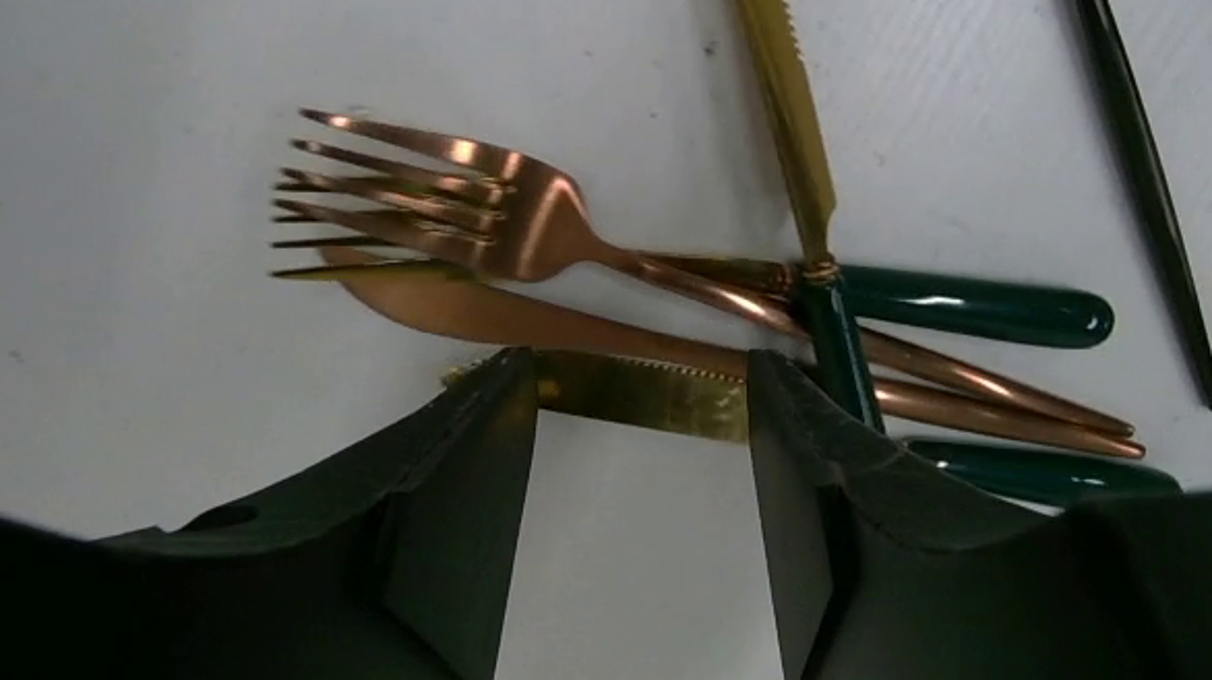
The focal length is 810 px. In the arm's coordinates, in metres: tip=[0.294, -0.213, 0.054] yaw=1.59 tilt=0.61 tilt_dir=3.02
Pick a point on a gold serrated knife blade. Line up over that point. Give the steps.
Gold serrated knife blade: at (621, 391)
Going straight down, the gripper lands at: (625, 301)
Offset right in the image ≈ -0.002 m
Offset up in the image ≈ -0.023 m
Image right, in the arm's axes = (cos(yaw), sin(yaw)) = (cos(1.59), sin(1.59)) = (-0.019, 1.000)
Image up, in the arm's axes = (-sin(yaw), cos(yaw)) = (-1.000, -0.019)
Move = offset right · image right + offset up · image up = -0.002 · (-0.019, 1.000) + (-0.023) · (-1.000, -0.019) = (0.023, -0.002) m
Target = tip + move = (0.294, -0.213) + (0.023, -0.002) = (0.317, -0.215) m
Length of the move = √(0.023² + (-0.002)²) = 0.023 m
Lined up before moving (within 0.02 m)? 0.023 ≥ 0.02, so no
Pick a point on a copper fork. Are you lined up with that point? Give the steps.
Copper fork: at (445, 195)
Going straight down, the gripper lands at: (625, 301)
Offset right in the image ≈ -0.039 m
Offset up in the image ≈ 0.026 m
Image right, in the arm's axes = (cos(yaw), sin(yaw)) = (cos(1.59), sin(1.59)) = (-0.019, 1.000)
Image up, in the arm's axes = (-sin(yaw), cos(yaw)) = (-1.000, -0.019)
Move = offset right · image right + offset up · image up = -0.039 · (-0.019, 1.000) + 0.026 · (-1.000, -0.019) = (-0.025, -0.039) m
Target = tip + move = (0.294, -0.213) + (-0.025, -0.039) = (0.269, -0.252) m
Length of the move = √((-0.025)² + (-0.039)²) = 0.046 m
Lined up (within 0.02 m)? 0.046 ≥ 0.02, so no
